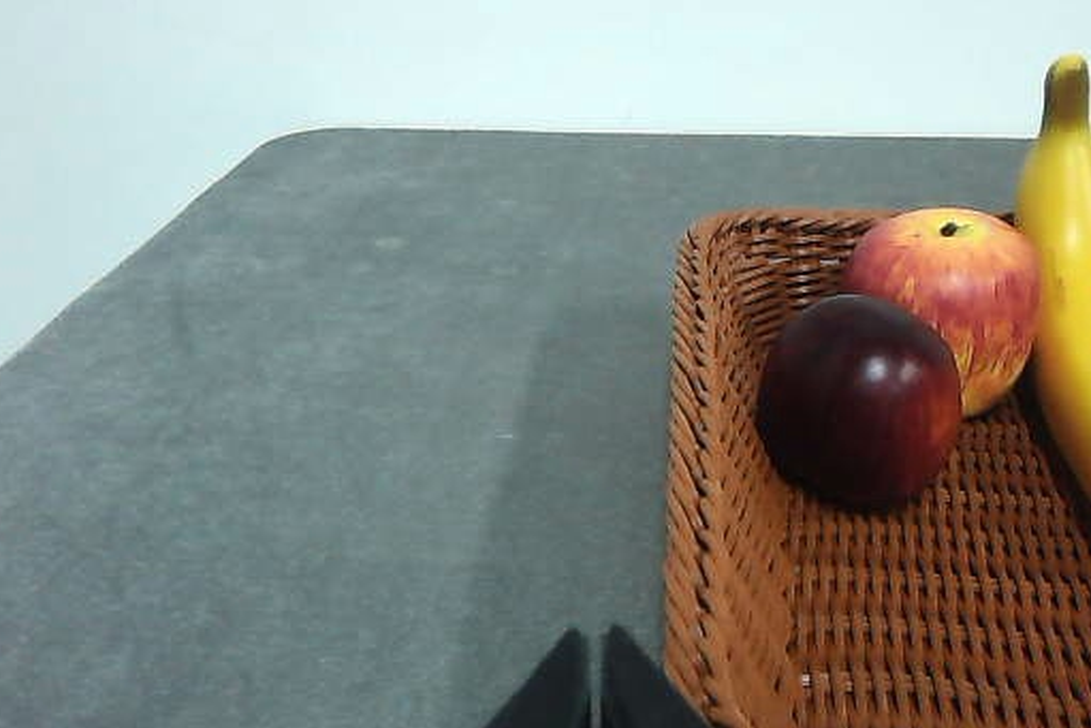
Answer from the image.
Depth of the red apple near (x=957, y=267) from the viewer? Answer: Estimated at 12.9 inches.
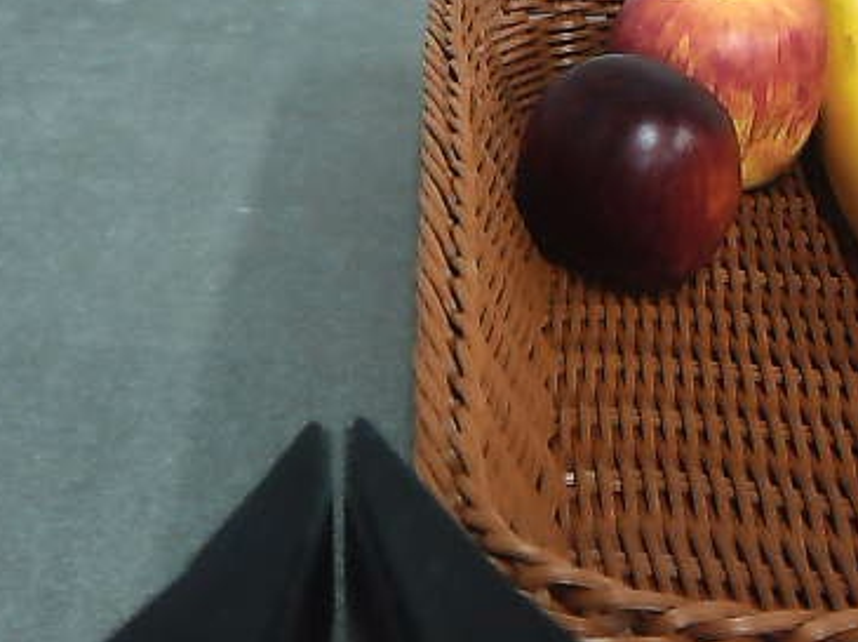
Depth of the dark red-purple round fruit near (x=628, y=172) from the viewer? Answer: Estimated at 11.4 inches.
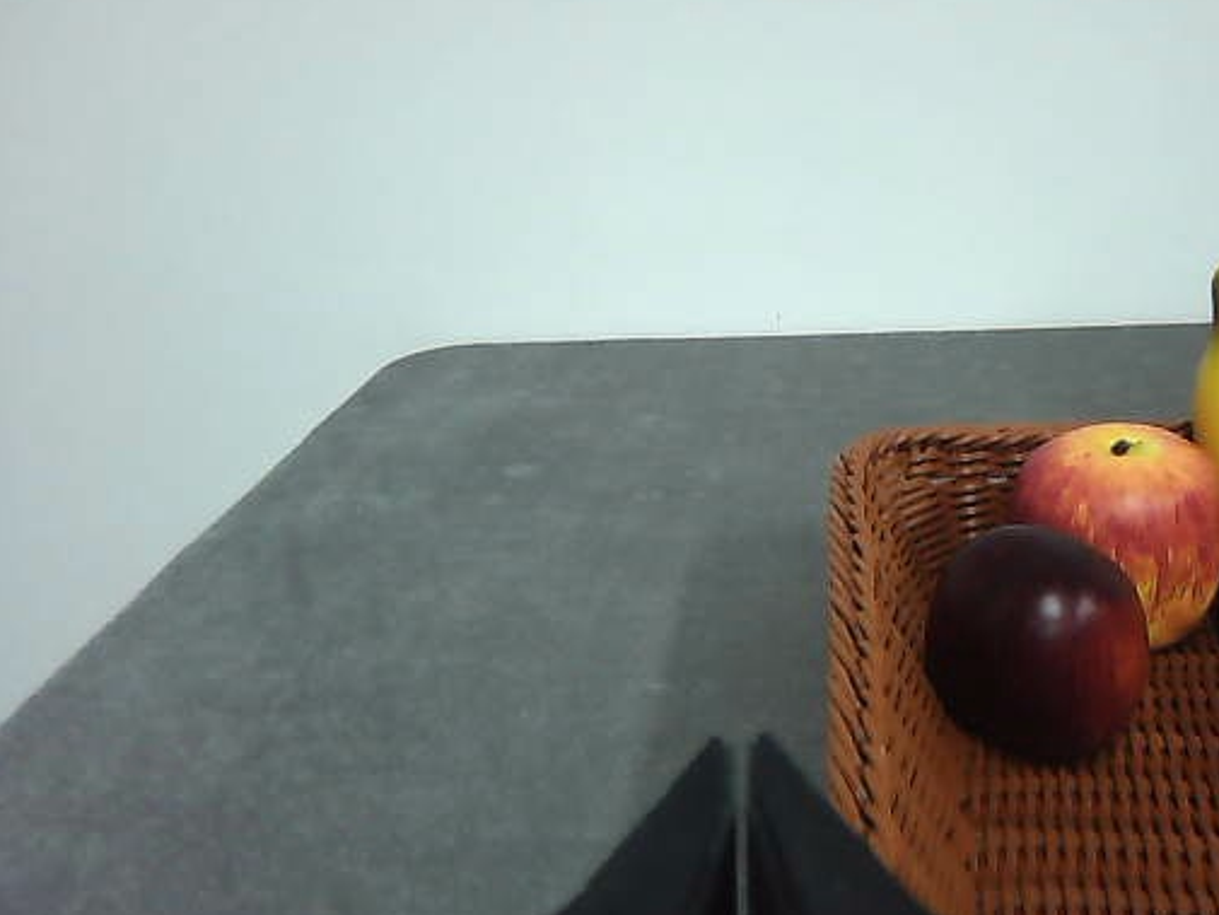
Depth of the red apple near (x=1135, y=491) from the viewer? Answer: Estimated at 13.4 inches.
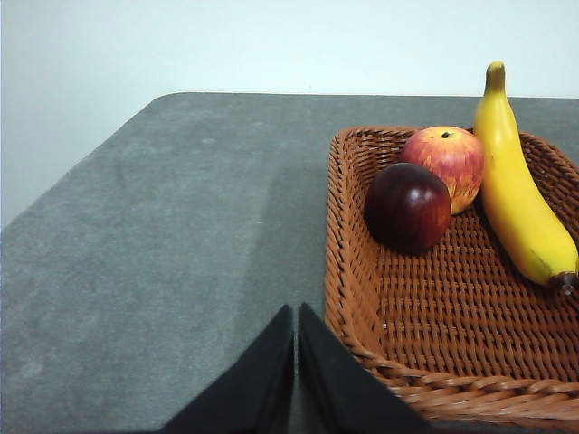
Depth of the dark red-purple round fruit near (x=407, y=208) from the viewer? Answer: Estimated at 11.4 inches.
